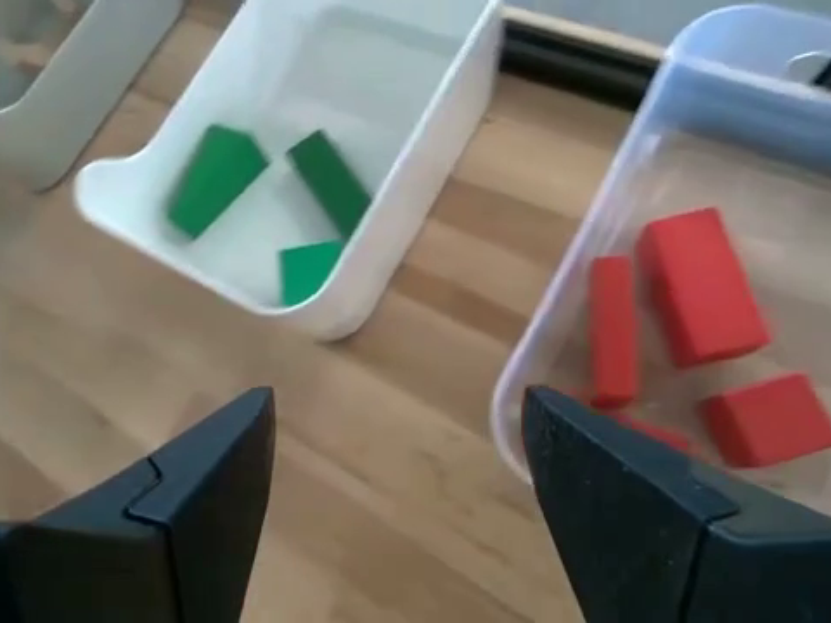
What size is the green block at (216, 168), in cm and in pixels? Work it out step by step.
Physical size ≈ 6.4 cm
Edge pixels: (167, 218), (249, 136)
Apparent size = √((249 − 167)² + (218 − 136)²) = 116 px
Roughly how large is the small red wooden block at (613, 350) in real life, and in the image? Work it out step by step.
Physical size ≈ 6.4 cm
Edge pixels: (612, 256), (615, 407)
Apparent size = √((615 − 612)² + (407 − 256)²) = 151 px
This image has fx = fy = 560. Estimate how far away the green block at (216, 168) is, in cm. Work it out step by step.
Depth = focal length × physical size ÷ apparent size = 560 × 6.4 ÷ 116 = 30.9 cm
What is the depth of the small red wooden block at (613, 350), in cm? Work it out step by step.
Depth = focal length × physical size ÷ apparent size = 560 × 6.4 ÷ 151 = 23.7 cm
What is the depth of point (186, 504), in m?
0.064
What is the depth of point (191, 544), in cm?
6.6
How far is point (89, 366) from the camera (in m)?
0.322
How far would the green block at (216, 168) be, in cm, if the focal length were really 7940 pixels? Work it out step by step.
Depth = focal length × physical size ÷ apparent size = 7940 × 6.4 ÷ 116 = 438.1 cm
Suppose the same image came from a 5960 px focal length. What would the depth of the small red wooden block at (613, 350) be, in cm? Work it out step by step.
Depth = focal length × physical size ÷ apparent size = 5960 × 6.4 ÷ 151 = 252.6 cm
